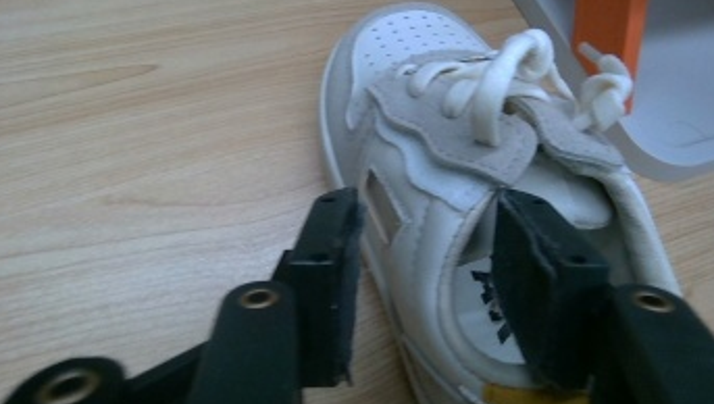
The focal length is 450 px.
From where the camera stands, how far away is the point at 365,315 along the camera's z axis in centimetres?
14.8

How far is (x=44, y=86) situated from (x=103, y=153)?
0.041 metres

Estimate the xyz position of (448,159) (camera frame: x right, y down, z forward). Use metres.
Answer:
(0.019, -0.009, 0.094)

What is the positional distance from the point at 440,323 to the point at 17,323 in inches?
5.18

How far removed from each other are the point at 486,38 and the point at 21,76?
0.642 feet

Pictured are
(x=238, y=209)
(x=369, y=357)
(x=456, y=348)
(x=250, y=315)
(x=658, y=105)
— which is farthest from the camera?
(x=658, y=105)

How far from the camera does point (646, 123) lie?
17.8cm

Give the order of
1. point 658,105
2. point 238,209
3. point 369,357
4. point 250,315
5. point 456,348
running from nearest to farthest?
point 250,315 < point 456,348 < point 369,357 < point 238,209 < point 658,105

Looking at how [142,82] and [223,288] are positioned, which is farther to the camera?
[142,82]

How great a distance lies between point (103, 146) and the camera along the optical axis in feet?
0.563

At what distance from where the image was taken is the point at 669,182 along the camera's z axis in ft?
0.583

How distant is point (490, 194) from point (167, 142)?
13.0 cm

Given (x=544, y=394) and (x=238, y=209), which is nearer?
(x=544, y=394)

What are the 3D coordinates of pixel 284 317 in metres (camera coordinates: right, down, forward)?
(-0.010, 0.017, 0.065)

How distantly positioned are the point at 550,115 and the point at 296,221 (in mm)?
94

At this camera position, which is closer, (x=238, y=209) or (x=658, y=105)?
(x=238, y=209)

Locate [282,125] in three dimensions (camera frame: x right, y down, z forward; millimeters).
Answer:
(-29, -30, 180)

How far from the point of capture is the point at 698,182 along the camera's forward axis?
179 mm

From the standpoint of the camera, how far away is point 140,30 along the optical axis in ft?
0.651

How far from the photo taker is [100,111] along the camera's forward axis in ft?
0.585

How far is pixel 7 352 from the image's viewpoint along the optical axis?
0.138m

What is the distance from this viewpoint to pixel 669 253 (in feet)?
0.537

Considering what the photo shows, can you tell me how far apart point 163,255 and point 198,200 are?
0.022 metres
